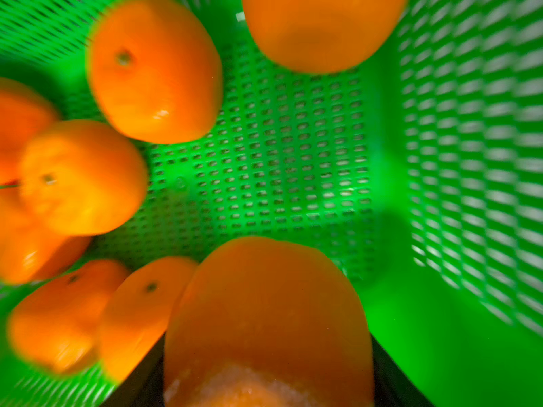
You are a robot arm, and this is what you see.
Between pixel 516,228 and pixel 439,240, the one closer to the camera is pixel 516,228.
Between pixel 249,126 and pixel 417,21, the one closer to the camera is pixel 417,21.
Between pixel 338,40 and pixel 22,250, the one closer to the camera is pixel 338,40.
Pixel 109,321 has a depth from the camera of 13 cm.
